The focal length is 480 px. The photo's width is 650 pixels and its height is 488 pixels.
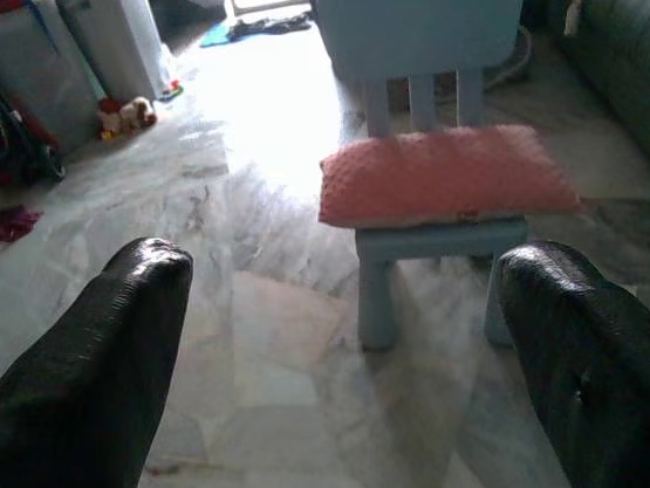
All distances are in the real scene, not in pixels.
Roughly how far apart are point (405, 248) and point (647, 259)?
0.617 m

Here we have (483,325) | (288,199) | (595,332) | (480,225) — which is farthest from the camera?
(288,199)

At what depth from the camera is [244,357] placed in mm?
1031

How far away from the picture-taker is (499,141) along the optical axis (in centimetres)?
86.8

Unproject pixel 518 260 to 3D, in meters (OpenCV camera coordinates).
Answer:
(0.040, 0.003, 0.100)

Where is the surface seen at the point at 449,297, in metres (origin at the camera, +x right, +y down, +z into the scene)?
(0.272, 0.118, 1.060)

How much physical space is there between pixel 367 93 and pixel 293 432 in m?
0.657

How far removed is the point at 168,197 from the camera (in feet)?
5.148

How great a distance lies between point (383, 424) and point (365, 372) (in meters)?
0.110

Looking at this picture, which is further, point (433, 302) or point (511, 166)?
point (433, 302)

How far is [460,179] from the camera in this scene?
0.803m

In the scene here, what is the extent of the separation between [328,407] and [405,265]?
0.403 m

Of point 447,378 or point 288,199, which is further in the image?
point 288,199

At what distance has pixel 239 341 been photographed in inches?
42.02

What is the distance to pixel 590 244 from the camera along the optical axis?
44.05 inches

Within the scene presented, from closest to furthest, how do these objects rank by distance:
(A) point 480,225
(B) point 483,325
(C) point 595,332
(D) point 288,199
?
(C) point 595,332 < (A) point 480,225 < (B) point 483,325 < (D) point 288,199

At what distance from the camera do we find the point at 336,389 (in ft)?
3.071

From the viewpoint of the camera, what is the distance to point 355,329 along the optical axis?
103.8 centimetres

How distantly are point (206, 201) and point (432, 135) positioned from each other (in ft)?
2.747

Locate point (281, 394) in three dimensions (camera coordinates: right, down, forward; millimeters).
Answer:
(-85, 297, 946)

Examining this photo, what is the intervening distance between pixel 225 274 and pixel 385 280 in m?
0.503

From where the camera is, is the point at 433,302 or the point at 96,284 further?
the point at 433,302

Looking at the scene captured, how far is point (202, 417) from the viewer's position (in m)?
0.939
